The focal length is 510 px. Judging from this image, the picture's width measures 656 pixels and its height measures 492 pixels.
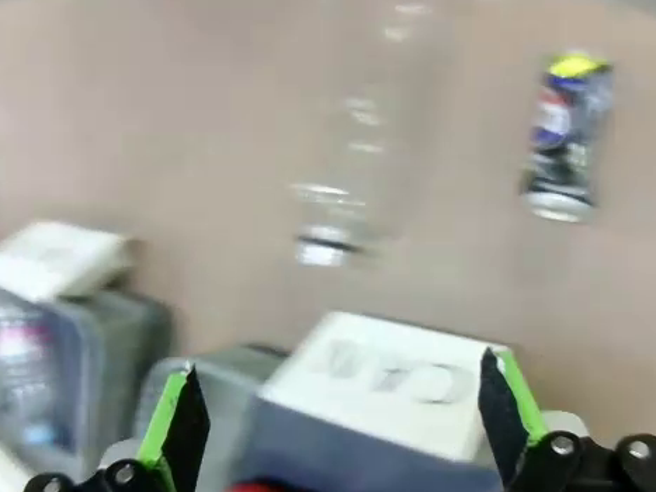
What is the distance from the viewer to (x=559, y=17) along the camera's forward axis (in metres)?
0.361

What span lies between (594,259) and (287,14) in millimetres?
344

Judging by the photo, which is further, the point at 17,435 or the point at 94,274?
the point at 17,435

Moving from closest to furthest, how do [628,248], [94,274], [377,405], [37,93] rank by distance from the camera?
[377,405] < [628,248] < [94,274] < [37,93]

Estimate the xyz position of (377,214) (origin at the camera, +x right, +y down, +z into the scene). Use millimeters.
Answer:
(38, -25, 400)

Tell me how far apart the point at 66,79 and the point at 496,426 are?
62.2 cm

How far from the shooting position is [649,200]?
32.7cm

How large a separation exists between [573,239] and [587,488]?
0.947 feet

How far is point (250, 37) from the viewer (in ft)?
1.518

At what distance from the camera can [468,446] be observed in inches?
10.31

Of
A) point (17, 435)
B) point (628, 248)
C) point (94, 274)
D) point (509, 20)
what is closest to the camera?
point (628, 248)

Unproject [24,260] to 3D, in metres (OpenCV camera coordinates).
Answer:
(-0.289, 0.013, 0.431)

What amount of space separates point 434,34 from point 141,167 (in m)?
0.308

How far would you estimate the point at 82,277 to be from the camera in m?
0.414

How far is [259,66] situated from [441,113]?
6.99 inches

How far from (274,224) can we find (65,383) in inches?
11.72

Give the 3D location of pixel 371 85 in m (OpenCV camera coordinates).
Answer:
(0.036, -0.134, 0.413)

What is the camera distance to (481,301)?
36.5 cm

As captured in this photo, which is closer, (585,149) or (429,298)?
(585,149)

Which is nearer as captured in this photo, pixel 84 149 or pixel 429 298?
pixel 429 298

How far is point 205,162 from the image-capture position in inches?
18.20

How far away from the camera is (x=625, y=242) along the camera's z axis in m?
0.331

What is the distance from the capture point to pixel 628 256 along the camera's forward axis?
32.9 centimetres
